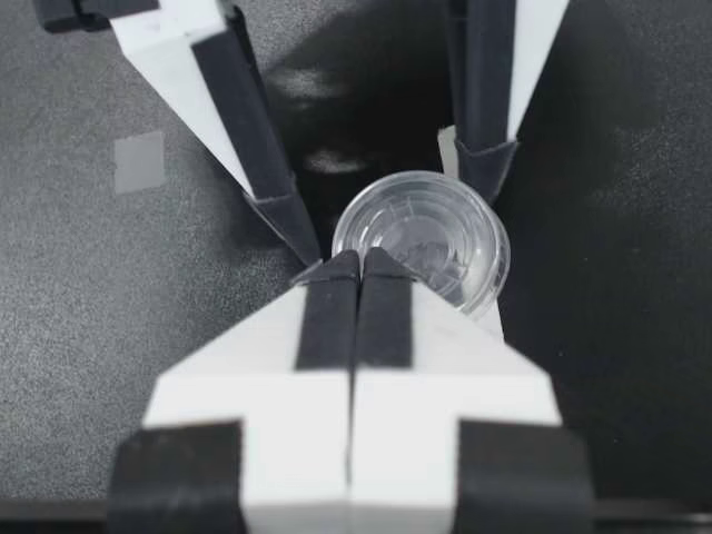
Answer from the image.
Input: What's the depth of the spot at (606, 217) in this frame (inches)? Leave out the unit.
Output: 8.3
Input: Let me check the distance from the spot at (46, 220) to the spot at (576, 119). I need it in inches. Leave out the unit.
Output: 7.2
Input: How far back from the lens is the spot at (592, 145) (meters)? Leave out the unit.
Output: 0.218
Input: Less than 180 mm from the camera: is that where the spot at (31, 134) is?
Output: no
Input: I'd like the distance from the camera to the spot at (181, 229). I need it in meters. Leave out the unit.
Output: 0.239
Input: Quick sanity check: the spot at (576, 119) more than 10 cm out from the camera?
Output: yes
